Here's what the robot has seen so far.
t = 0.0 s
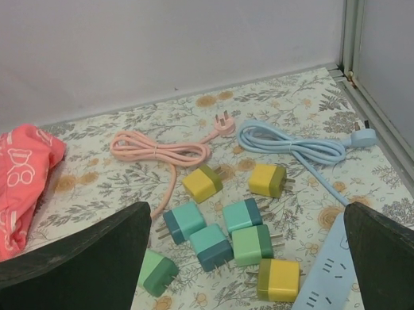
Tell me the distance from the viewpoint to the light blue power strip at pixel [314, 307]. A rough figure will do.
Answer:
32 centimetres.
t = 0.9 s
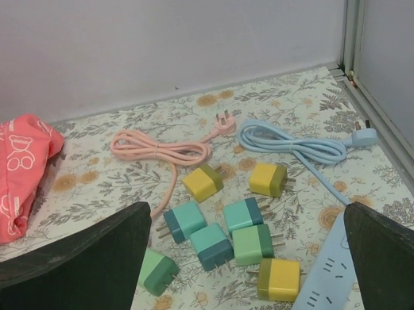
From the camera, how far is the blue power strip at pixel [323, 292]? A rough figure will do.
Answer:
33 centimetres.
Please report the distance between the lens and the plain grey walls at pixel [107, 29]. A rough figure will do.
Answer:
63 centimetres.
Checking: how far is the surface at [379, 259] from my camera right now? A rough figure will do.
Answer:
10 centimetres.
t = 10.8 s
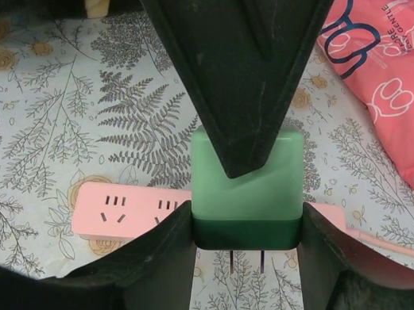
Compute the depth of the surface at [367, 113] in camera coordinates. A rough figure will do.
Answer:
39 centimetres.
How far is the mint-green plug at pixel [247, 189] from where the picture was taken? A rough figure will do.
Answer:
12 centimetres.
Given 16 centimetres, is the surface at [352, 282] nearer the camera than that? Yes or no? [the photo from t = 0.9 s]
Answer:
No.
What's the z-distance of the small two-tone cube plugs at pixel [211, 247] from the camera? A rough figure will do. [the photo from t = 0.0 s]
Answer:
41 centimetres.
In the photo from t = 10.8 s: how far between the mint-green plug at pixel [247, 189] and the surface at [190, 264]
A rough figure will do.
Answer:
4 centimetres.
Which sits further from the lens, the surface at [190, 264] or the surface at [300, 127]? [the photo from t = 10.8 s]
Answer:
The surface at [300, 127].
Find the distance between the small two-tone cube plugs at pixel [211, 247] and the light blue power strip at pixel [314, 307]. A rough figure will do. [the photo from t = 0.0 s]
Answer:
14 centimetres.
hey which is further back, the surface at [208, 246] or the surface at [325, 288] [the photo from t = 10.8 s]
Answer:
The surface at [208, 246].
